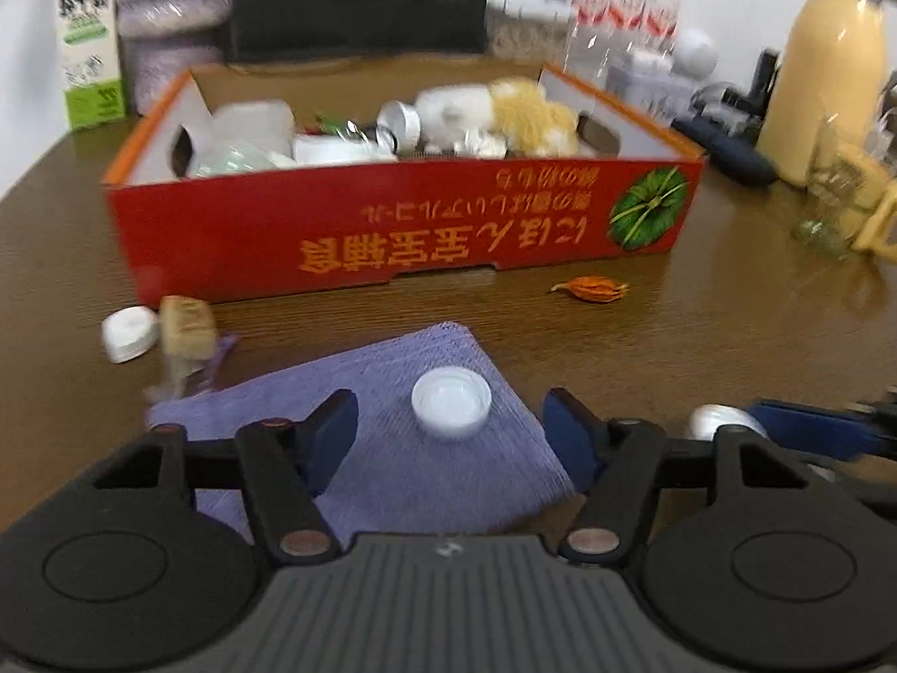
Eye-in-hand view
[request] Jaw opening for the white bottle cap near column 451, row 412? Round it. Reply in plain English.
[reply] The white bottle cap near column 451, row 412 has a width of 0.03 m.
[request] The glossy red cardboard box near column 389, row 226 or the white bottle cap near column 451, row 412, farther from camera? Reply in plain English.
[reply] Between the glossy red cardboard box near column 389, row 226 and the white bottle cap near column 451, row 412, the more distant from the lens is the glossy red cardboard box.
[request] Identify the one closer to the camera: the polished wooden table near column 685, row 351 or the ribbed purple cloth near column 389, row 469. Reply in plain English.
[reply] Comparing the polished wooden table near column 685, row 351 and the ribbed purple cloth near column 389, row 469, the smaller distance from the camera belongs to the ribbed purple cloth.
